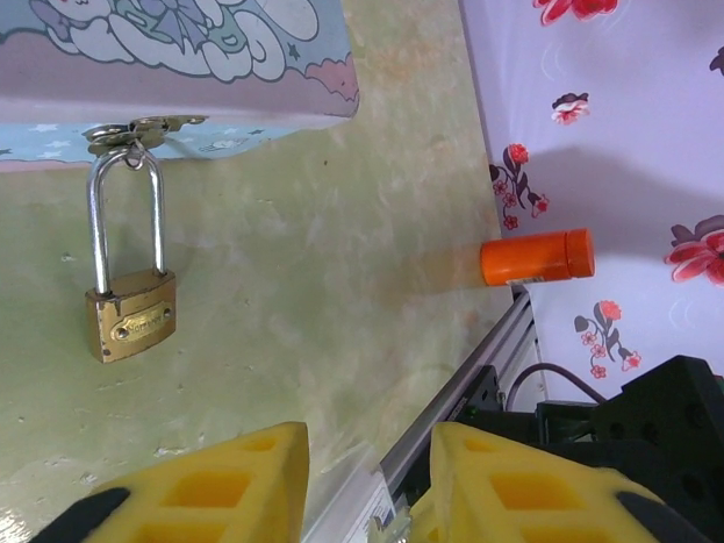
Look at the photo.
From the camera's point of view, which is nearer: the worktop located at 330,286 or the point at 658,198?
The worktop located at 330,286.
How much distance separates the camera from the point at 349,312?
0.293 meters.
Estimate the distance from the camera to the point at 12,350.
0.141 meters.
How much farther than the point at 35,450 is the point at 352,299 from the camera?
0.153 meters.
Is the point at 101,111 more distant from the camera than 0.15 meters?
Nope.
